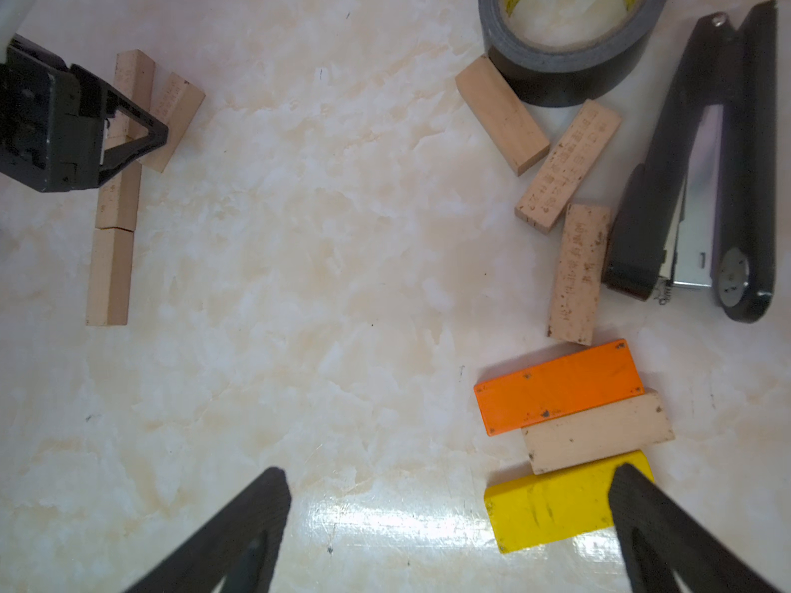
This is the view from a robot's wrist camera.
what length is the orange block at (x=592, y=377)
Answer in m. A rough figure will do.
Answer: 0.09 meters
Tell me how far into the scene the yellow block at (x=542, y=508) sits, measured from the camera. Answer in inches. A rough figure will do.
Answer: 7 inches
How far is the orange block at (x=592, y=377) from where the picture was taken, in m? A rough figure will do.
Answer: 0.19 meters
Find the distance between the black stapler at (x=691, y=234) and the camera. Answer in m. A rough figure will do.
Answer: 0.17 meters
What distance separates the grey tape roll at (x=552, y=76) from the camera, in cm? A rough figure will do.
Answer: 20 centimeters
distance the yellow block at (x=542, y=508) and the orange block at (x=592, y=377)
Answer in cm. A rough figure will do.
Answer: 7 centimeters
